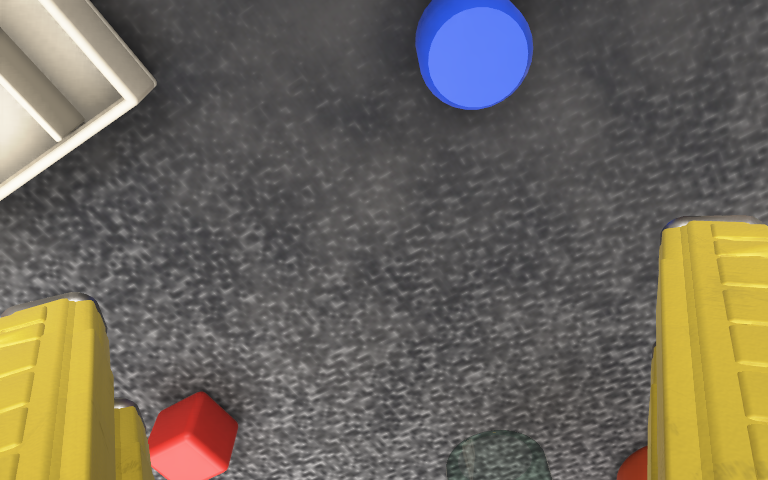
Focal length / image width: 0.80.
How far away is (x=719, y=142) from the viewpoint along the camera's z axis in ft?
0.843

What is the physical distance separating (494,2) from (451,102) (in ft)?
0.117

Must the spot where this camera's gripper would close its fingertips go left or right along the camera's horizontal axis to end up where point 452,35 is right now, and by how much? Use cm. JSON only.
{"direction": "right", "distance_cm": 2.3}

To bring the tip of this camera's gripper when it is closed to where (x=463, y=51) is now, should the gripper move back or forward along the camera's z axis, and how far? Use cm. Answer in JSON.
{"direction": "forward", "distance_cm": 6.4}

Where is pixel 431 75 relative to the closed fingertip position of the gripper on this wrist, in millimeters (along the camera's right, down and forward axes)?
(16, -79, 68)

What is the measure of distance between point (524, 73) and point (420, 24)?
0.139 feet

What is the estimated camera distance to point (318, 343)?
312mm

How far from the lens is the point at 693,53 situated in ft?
0.780

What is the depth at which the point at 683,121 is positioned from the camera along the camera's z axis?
25.2cm

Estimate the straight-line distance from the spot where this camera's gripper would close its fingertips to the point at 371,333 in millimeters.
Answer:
166

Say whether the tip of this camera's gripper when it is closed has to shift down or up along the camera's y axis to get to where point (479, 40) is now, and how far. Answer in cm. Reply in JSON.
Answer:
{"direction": "up", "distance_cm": 8.9}

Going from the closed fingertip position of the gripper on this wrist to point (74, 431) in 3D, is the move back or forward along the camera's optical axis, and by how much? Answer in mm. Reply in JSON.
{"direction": "back", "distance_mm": 50}

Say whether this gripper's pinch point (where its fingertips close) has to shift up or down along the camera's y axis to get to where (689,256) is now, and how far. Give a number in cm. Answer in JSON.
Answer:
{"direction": "up", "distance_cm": 1.9}

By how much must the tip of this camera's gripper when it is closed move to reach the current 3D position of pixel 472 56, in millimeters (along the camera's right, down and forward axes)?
(30, -85, 65)

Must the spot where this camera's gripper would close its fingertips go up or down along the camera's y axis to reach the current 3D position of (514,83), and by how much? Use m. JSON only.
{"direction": "up", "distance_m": 0.077}

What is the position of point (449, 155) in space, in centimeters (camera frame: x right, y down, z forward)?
(2.8, -3.6, 25.9)

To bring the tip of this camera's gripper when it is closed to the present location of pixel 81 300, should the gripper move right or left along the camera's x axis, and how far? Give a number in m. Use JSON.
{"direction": "left", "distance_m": 0.066}

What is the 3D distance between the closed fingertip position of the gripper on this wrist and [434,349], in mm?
175

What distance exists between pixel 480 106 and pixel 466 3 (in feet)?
0.115

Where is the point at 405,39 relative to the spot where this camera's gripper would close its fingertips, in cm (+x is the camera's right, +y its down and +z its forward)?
(0.8, -9.8, 8.9)
